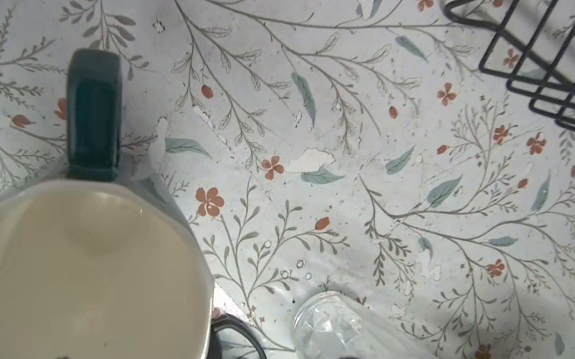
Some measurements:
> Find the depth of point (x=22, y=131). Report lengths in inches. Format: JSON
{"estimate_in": 6.8}
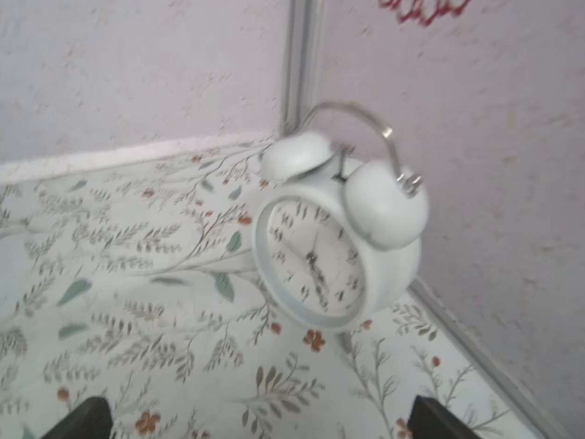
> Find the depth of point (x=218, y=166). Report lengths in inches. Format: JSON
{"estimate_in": 16.8}
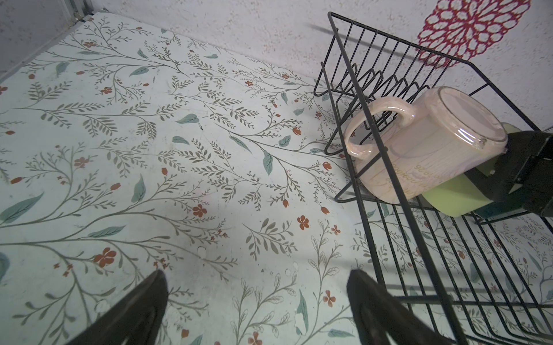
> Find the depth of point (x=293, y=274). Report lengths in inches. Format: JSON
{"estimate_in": 8.3}
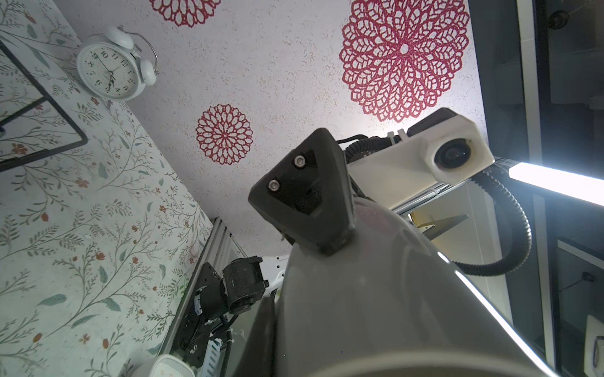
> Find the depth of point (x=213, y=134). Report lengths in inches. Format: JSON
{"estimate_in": 25.4}
